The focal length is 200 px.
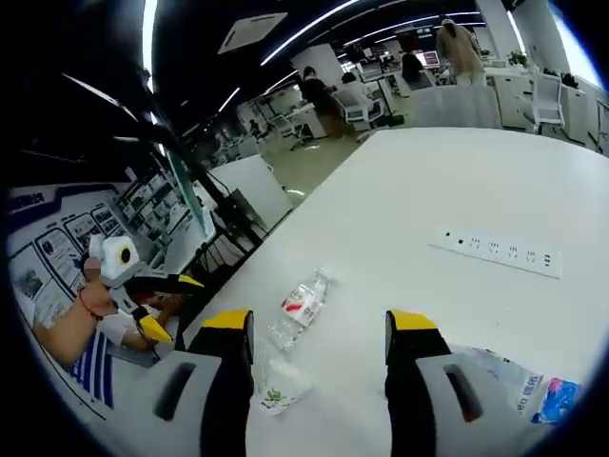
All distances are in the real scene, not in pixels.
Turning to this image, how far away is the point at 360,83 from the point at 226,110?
12.017ft

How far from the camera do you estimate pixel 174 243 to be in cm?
64.7

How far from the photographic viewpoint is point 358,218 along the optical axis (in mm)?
501

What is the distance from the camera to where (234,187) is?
1.866 meters

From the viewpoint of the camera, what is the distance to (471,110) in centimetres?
58.7

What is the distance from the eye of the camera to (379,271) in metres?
0.358

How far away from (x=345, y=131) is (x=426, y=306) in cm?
354.6

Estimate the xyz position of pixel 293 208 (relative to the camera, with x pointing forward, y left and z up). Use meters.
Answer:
(2.405, 0.265, 0.156)

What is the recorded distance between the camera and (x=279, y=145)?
4648 millimetres

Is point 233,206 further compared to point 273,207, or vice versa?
point 273,207

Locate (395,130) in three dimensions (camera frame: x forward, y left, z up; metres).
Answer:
(0.822, -0.373, 0.427)

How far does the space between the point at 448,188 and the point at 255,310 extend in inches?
21.70

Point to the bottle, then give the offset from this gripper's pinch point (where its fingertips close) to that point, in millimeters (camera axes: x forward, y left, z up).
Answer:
(301, 308), offset (188, 36, -91)

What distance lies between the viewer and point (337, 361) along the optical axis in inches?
10.33

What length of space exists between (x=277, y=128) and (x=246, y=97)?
130.0 cm

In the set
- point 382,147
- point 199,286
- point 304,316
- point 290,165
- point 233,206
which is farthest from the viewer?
point 290,165

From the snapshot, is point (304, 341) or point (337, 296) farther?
point (337, 296)

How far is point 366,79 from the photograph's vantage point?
2.674 m
